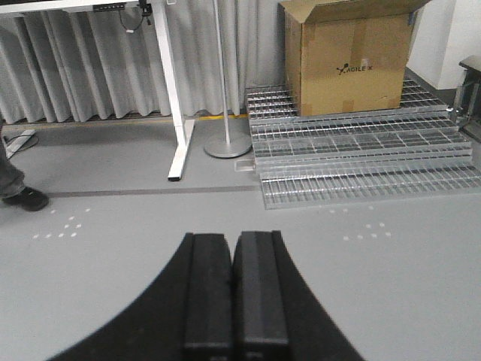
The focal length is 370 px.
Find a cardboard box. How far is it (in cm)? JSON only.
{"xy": [348, 45], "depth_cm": 162.3}
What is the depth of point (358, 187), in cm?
161.5
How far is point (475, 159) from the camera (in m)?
1.738
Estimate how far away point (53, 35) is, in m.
2.127
